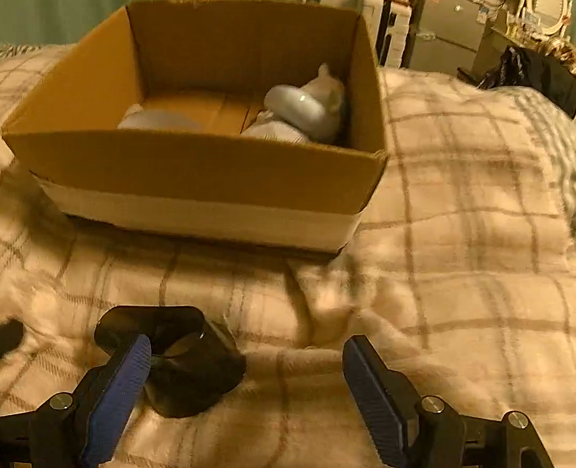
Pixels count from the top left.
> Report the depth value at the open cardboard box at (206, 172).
About 5.9 inches
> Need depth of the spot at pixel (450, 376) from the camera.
About 4.2 inches
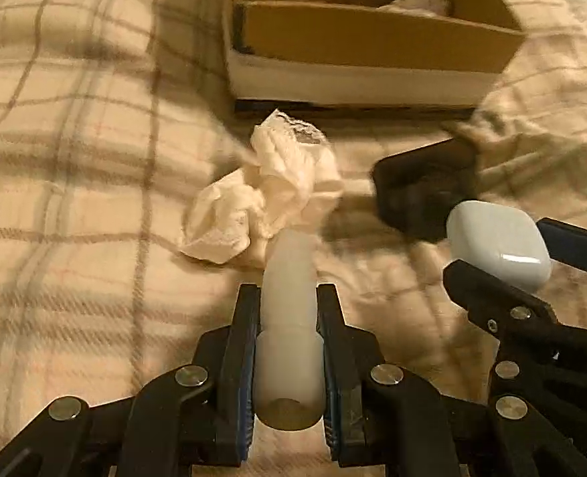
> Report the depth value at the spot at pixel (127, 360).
About 5.1 inches
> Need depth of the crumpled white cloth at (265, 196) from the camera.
About 7.7 inches
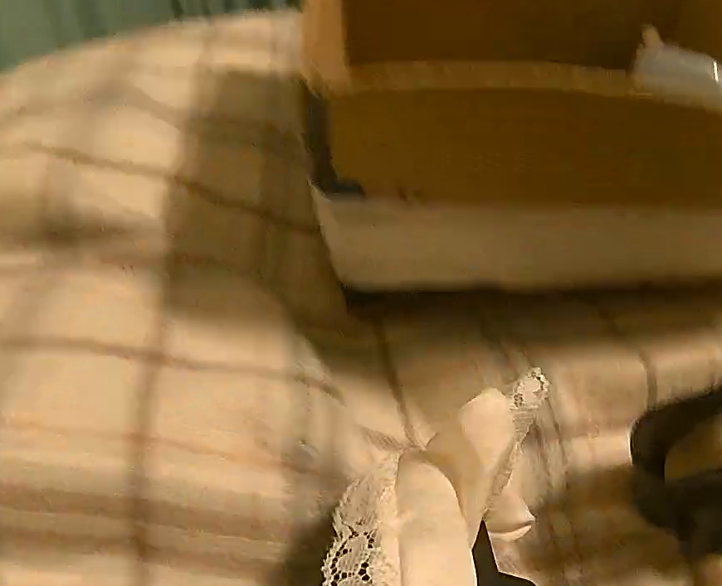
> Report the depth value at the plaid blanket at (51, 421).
About 4.3 inches
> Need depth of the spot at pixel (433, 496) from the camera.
About 3.6 inches
